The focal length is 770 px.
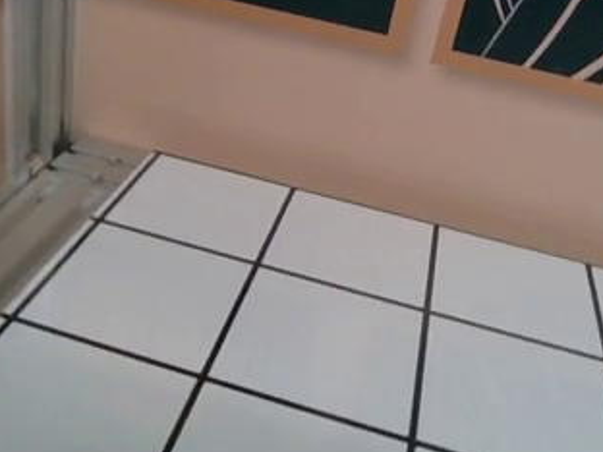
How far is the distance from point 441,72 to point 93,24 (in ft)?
0.804

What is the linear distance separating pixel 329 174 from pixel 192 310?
0.176 metres

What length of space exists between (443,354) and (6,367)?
220 mm

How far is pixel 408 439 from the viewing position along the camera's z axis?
358 millimetres

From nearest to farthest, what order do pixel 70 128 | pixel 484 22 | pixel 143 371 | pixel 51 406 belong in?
pixel 51 406 < pixel 143 371 < pixel 484 22 < pixel 70 128

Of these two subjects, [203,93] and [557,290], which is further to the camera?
[203,93]

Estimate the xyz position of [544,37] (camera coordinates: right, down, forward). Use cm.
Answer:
(14.7, -11.5, 46.7)

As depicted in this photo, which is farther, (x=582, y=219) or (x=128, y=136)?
(x=128, y=136)

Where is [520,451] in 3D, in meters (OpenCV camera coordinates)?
(0.100, 0.103, 0.364)

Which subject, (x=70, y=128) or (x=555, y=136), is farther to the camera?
(x=70, y=128)

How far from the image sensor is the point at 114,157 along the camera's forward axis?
540 millimetres

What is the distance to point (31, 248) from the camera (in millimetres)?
430

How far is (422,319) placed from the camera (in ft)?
1.429

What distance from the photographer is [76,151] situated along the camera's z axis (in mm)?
544

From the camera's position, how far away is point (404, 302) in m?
0.445

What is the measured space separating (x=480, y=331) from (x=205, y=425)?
0.171 m

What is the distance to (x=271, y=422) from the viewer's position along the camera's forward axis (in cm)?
35.2

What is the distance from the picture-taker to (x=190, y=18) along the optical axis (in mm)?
512

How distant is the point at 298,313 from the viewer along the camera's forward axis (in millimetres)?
420

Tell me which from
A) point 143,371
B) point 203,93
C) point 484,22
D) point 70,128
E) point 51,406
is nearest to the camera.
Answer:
point 51,406

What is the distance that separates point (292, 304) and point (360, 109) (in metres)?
0.157

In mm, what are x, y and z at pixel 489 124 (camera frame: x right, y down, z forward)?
(122, -66, 502)

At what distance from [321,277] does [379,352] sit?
0.066m
